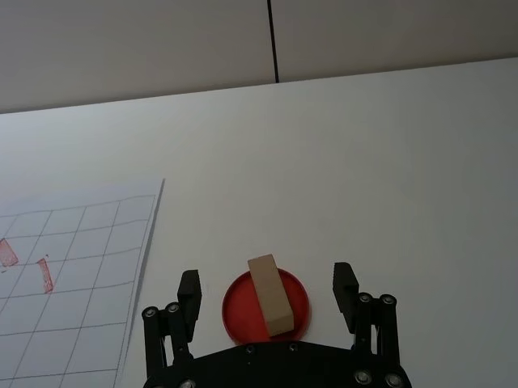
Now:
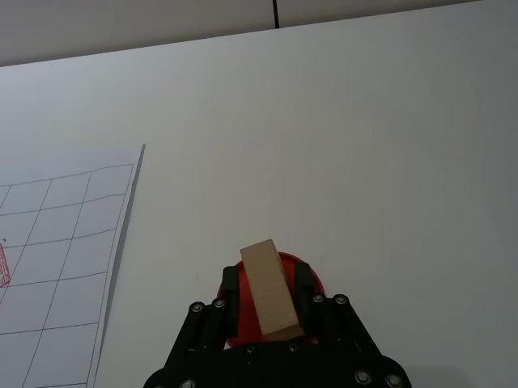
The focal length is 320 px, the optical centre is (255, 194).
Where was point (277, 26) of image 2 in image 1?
[277, 80]
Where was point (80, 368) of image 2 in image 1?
[112, 358]
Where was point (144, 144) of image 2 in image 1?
[164, 178]
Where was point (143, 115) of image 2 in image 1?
[163, 154]
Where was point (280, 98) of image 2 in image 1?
[277, 142]
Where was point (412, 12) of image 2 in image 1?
[388, 73]
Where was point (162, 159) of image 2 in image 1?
[179, 191]
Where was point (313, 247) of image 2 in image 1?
[302, 264]
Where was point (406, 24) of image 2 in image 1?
[383, 83]
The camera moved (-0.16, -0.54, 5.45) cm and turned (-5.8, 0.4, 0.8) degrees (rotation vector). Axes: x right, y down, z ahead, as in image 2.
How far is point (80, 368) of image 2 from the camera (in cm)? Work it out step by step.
In image 1: (112, 358)
Lens distortion: small
Without the rotation = (112, 358) rotated by (5.8, -0.4, -0.8) degrees = (118, 321)
Disparity in y = 321 − 368 = -47 px
Pixels from centre = 321 − 194 = 127 px
Depth = (focal length × move down − pixels from centre × move ahead) / disparity = (320 × (-0.54) − 127 × 5.45) / (-47) = (-172.8 − 692.15) / (-47) = -864.95 / (-47) = 18.4 cm
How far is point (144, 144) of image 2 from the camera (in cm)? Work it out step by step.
In image 1: (164, 178)
Lens distortion: small
Without the rotation = (164, 178) rotated by (5.8, -0.4, -0.8) degrees = (160, 146)
Disparity in x = 160 − 144 = 16 px
Pixels from centre = 160 − 255 = -95 px
Depth = (focal length × move right − pixels from centre × move ahead) / disparity = (320 × (-0.16) − (-95) × 5.45) / 16 = (-51.2 − (-517.75)) / 16 = 466.55 / 16 = 29.2 cm
